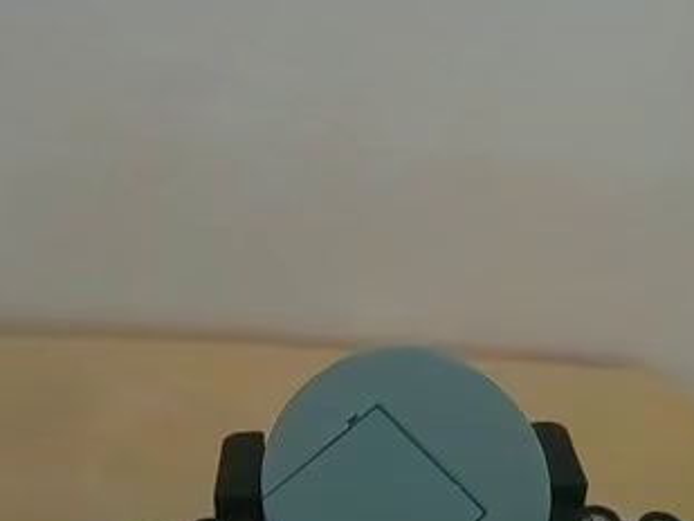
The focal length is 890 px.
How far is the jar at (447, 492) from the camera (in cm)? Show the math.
True span ≈ 4.9 cm
Endpoints: (261, 492), (549, 492)
Span in the image = 549 - 261 = 288 px
Depth = focal length × true span / span in the image = 890 × 4.9 / 288 = 15.1 cm
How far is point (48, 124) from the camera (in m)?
0.26
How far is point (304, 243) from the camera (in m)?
0.30
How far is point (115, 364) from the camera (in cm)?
31.3
